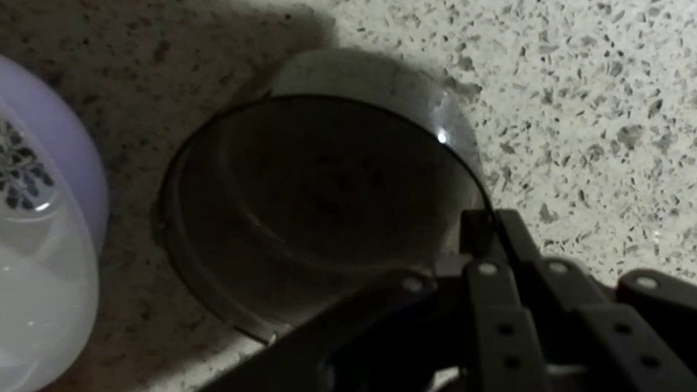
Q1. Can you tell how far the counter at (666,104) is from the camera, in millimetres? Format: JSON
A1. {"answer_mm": 192}

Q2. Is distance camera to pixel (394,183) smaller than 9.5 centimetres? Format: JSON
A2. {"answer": false}

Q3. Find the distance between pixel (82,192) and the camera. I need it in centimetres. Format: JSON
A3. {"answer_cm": 17.5}

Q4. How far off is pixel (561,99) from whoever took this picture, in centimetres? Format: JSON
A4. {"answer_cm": 19.7}

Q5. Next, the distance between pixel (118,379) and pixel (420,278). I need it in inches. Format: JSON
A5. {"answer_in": 8.9}

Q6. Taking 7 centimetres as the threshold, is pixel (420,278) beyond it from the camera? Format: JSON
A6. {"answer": true}

